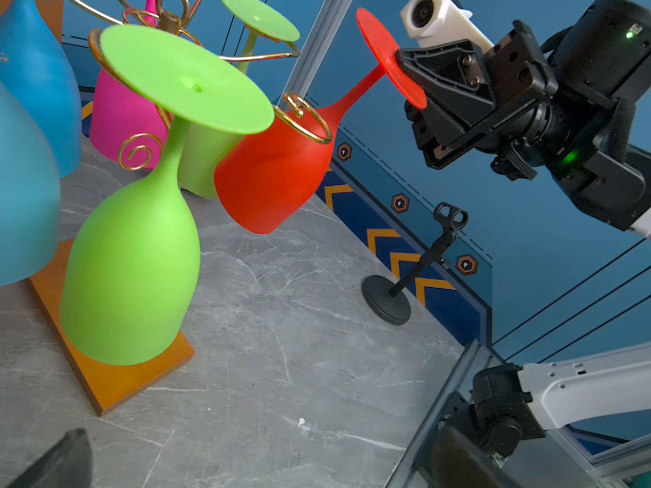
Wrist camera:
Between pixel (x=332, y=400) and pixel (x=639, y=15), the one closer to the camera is pixel (x=639, y=15).
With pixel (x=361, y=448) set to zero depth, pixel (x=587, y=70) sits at -0.165 meters.
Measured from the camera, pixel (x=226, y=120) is 0.132 meters away.
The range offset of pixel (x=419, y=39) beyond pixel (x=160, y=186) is 0.180 meters.
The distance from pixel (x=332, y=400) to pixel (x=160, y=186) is 0.430 meters.
